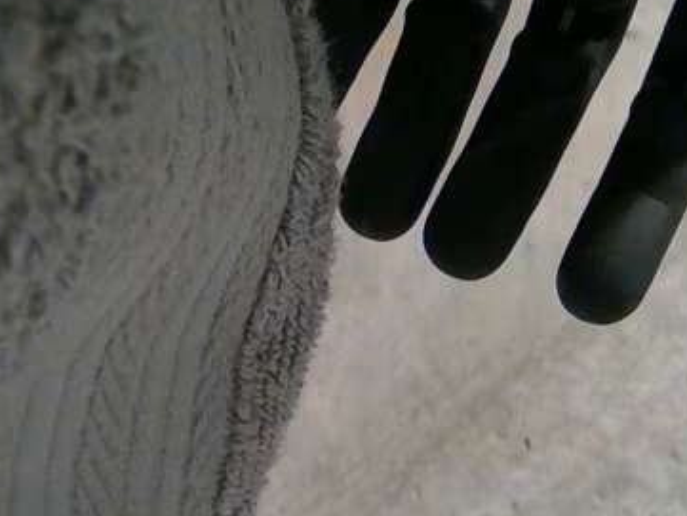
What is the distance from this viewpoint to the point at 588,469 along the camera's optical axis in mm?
639

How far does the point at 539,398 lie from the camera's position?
26.45 inches

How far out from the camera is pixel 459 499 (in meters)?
0.665

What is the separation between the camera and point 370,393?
28.52 inches

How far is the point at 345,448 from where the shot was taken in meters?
0.715

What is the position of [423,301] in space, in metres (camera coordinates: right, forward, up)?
(0.079, 0.738, -0.044)

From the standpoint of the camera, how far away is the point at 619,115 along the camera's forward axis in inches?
28.99

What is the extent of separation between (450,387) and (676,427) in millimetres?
202

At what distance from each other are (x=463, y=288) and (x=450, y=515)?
214 millimetres

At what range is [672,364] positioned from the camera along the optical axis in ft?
2.118

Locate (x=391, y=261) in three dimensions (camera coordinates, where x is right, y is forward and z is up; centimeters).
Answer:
(4.9, 76.3, -0.4)

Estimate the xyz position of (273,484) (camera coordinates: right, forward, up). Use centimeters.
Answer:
(-6.9, 72.6, -22.2)

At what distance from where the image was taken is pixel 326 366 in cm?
74.8

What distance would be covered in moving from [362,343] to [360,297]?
48mm

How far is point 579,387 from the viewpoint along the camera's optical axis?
0.664 m

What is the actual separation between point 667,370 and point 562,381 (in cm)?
9.1
